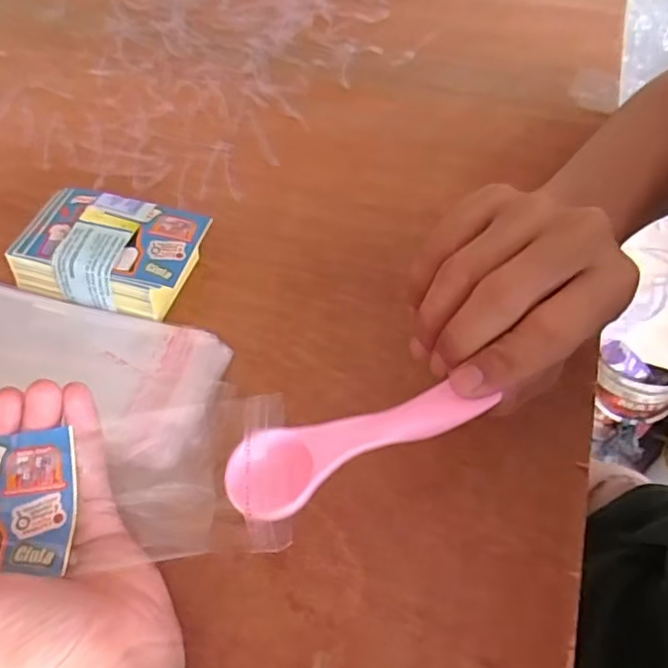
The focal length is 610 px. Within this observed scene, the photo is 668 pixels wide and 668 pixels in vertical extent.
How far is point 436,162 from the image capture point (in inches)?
17.63

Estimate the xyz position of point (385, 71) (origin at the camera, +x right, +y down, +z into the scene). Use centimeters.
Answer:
(4.3, -22.6, 52.9)

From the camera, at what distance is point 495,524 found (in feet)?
0.94

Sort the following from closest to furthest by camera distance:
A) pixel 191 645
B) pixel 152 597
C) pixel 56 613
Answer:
pixel 56 613 → pixel 152 597 → pixel 191 645

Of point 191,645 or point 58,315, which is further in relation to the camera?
point 58,315

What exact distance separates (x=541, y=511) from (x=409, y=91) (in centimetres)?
35.8

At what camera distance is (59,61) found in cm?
51.6

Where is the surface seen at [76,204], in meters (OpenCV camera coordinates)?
(-0.154, -0.078, 0.353)

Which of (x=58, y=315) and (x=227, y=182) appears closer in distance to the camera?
(x=58, y=315)

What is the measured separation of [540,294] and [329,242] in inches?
7.25

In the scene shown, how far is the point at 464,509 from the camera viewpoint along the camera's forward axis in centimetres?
29.1

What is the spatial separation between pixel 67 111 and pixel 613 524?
1.790 ft

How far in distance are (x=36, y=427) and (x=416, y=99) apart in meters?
0.39

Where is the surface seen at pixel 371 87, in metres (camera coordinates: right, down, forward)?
(0.030, -0.203, 0.506)

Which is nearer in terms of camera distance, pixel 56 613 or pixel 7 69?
pixel 56 613

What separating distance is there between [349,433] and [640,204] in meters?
0.22

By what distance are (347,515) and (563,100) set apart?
0.40 m

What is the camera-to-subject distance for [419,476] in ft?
0.98

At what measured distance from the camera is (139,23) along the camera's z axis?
56.1cm

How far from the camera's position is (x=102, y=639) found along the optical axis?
0.20m

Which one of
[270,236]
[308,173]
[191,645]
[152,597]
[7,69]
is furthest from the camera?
[7,69]

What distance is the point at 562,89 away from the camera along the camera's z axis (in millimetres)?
528

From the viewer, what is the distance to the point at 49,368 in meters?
0.32
